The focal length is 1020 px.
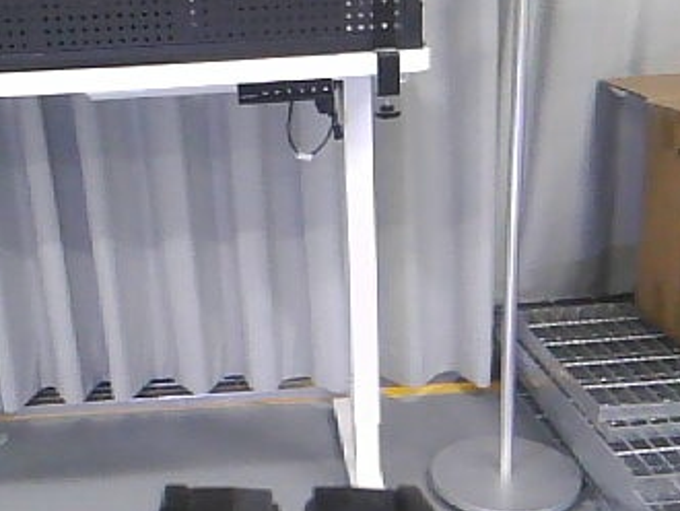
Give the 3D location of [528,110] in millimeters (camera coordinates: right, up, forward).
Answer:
(408, 315, 2261)

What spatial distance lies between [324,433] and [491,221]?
56.7 cm

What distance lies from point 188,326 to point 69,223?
0.334 meters

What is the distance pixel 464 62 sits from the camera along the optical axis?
6.796 ft

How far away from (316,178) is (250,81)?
2.550ft

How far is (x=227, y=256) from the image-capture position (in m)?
2.194

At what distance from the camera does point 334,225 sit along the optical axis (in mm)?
2139

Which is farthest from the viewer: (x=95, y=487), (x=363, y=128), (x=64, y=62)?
(x=95, y=487)

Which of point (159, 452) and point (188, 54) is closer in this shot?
point (188, 54)

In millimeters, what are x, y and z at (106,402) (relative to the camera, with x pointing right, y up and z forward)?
(-516, -326, 2226)

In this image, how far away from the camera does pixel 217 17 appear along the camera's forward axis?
135.4cm

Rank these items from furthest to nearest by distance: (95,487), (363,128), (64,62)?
(95,487) > (363,128) > (64,62)

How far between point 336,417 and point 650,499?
2.303ft

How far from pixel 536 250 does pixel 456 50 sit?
1.850ft

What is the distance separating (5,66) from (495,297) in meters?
1.309

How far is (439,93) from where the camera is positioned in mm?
2098

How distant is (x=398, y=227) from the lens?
7.146 feet

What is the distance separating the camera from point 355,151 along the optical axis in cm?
164.8

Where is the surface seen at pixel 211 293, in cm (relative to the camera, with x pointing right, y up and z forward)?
(-28.2, -8.4, 221.8)

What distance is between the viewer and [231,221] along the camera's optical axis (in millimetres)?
2155

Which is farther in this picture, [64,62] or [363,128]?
[363,128]

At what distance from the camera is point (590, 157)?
2.334 meters
